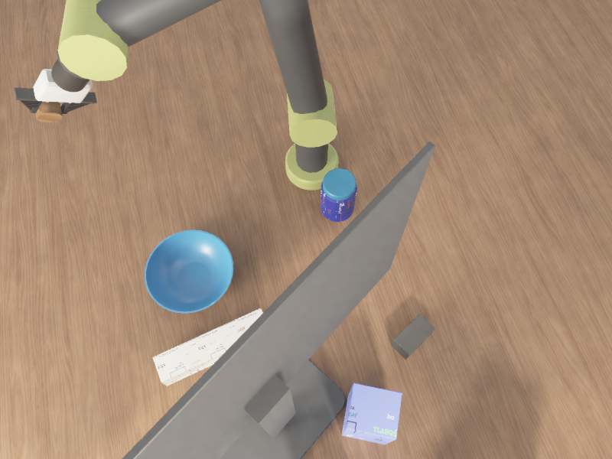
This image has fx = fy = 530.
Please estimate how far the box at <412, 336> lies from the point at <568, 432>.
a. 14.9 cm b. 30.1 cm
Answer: b.
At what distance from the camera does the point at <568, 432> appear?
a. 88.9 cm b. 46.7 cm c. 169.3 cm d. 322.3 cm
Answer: a.
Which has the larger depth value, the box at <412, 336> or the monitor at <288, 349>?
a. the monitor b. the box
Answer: b.
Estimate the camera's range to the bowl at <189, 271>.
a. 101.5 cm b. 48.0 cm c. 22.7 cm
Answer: a.
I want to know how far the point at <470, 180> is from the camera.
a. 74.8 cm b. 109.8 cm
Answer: b.
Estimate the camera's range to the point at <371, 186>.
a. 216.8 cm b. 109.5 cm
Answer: b.
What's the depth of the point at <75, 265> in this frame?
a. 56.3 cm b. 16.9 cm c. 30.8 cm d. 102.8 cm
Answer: d.
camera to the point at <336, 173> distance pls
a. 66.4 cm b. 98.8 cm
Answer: b.
